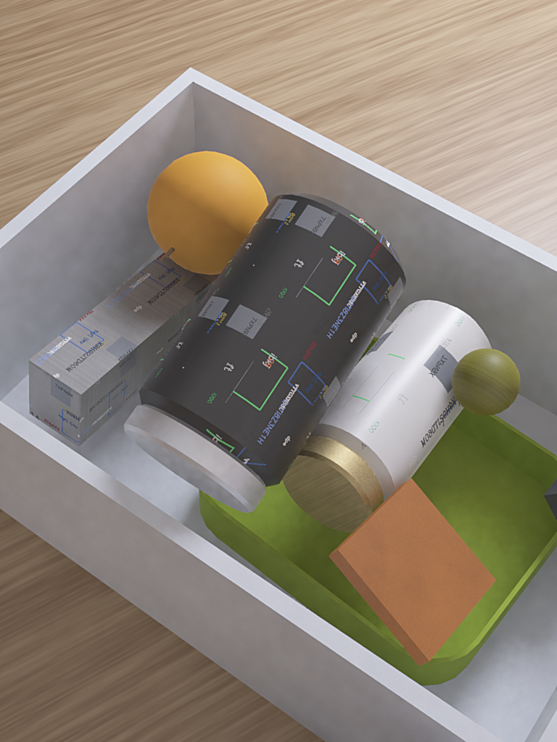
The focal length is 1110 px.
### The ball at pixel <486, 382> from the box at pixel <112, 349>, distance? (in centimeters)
20.1 centimetres.

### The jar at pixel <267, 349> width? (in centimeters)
8.0 centimetres.

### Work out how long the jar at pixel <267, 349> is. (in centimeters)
15.7 centimetres.

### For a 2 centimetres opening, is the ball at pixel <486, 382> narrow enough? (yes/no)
No.

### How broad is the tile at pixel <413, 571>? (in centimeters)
6.7 centimetres.

